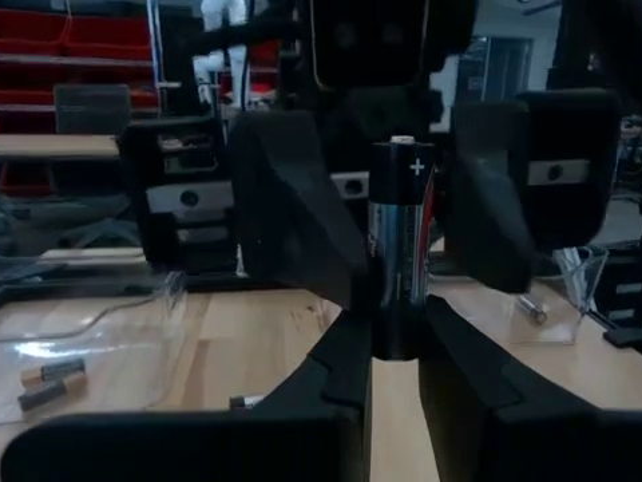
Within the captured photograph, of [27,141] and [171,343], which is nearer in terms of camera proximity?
[171,343]

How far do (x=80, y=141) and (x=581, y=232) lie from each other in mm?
3202

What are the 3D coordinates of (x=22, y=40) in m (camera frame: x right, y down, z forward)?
(-2.041, -1.370, 3.105)

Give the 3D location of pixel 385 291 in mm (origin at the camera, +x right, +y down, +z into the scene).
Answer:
(15, 11, 96)

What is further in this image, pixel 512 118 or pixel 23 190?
pixel 23 190

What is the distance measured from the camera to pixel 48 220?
3383 millimetres

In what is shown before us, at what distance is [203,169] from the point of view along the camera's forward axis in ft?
0.555

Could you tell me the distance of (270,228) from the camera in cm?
14.8

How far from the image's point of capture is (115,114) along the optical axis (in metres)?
3.064

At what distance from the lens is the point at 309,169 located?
0.132 m

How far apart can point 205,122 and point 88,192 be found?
3.406 metres

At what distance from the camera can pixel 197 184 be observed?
164 millimetres

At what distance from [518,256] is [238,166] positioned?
93mm

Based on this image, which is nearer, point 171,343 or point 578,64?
point 171,343

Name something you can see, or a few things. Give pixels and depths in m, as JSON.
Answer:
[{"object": "black battery", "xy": [399, 228], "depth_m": 0.092}]

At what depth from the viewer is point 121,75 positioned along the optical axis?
3232 mm

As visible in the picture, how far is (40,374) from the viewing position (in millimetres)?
397

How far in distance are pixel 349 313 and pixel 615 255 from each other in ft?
2.415
